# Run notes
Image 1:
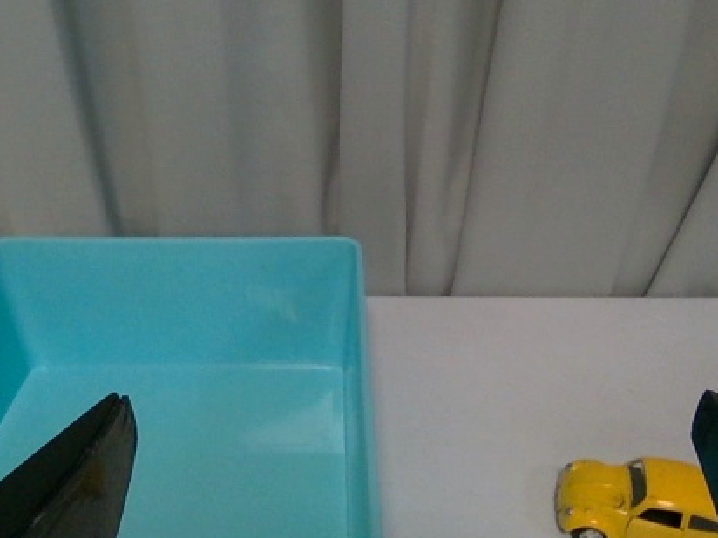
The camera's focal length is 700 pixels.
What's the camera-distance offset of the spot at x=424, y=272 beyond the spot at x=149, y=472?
Roughly 15.8 cm
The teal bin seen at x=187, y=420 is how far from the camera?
Roughly 44.3 cm
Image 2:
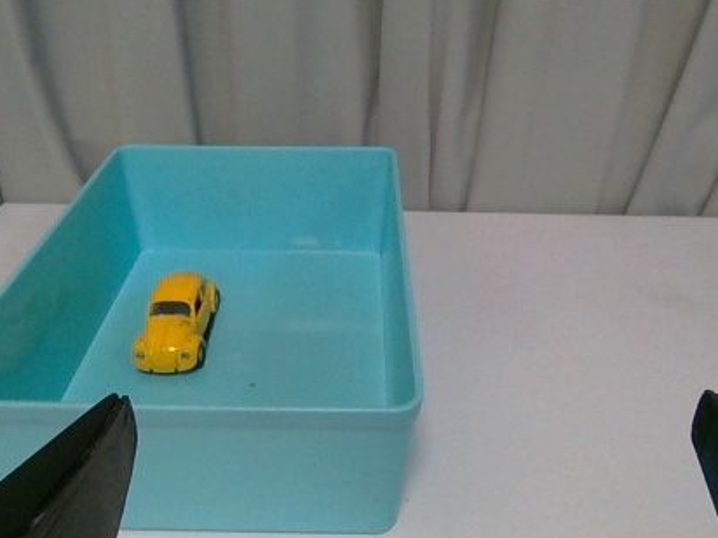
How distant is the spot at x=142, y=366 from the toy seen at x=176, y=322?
Roughly 3.8 cm
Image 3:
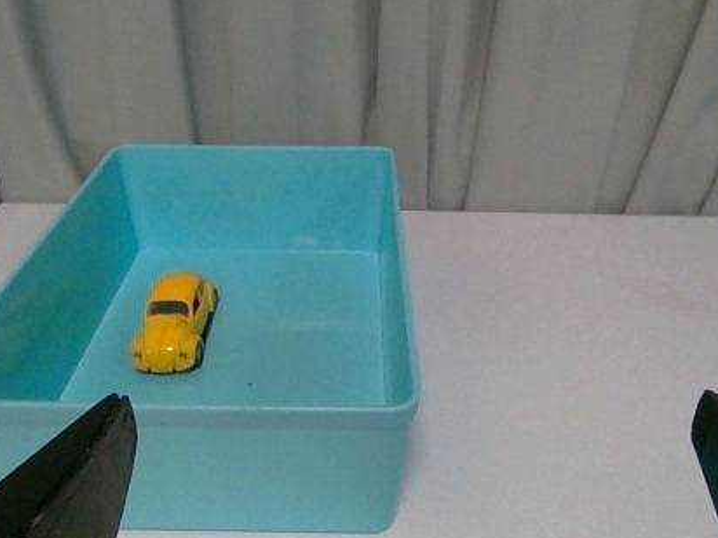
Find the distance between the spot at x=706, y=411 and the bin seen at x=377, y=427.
Roughly 22.4 cm
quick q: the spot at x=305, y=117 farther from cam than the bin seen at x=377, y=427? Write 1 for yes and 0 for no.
1
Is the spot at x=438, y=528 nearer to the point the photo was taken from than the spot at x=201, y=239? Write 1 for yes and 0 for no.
1
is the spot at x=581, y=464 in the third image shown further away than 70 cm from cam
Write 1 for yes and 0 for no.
0
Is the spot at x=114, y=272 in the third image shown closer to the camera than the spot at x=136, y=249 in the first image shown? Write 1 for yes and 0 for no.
0
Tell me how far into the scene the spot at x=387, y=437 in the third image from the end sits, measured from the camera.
Roughly 44.0 cm
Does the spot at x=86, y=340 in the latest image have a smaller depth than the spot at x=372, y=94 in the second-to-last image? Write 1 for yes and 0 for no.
1
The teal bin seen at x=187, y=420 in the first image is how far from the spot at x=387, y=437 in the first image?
Roughly 12.8 cm
